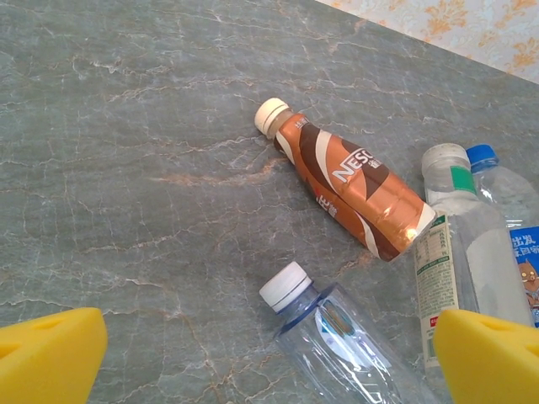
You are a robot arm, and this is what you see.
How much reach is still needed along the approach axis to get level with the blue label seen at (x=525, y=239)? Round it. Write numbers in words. seventeen centimetres
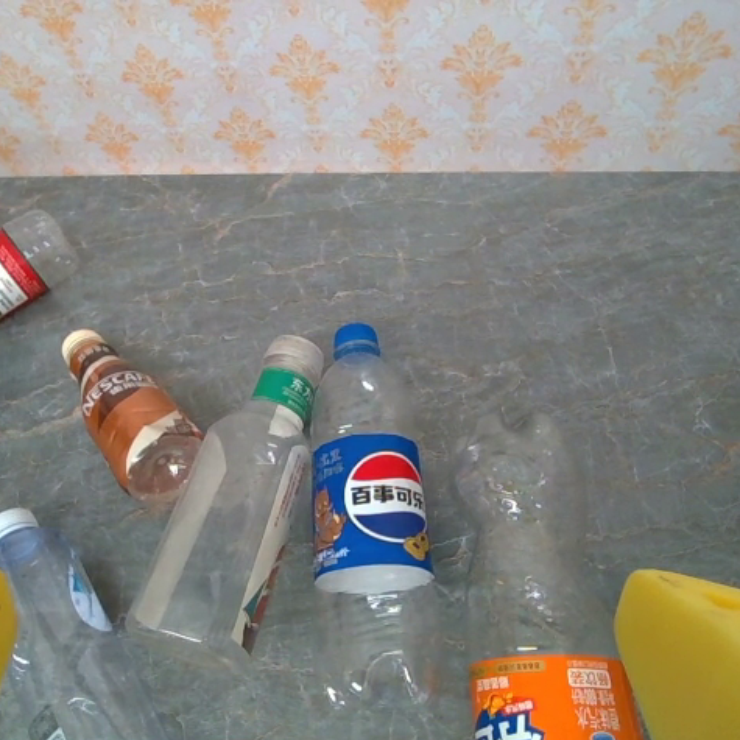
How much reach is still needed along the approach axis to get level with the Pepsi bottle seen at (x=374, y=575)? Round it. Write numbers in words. sixteen centimetres
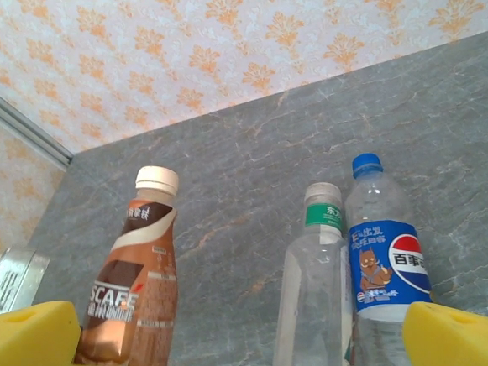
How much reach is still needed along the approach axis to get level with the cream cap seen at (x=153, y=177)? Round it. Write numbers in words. sixteen centimetres
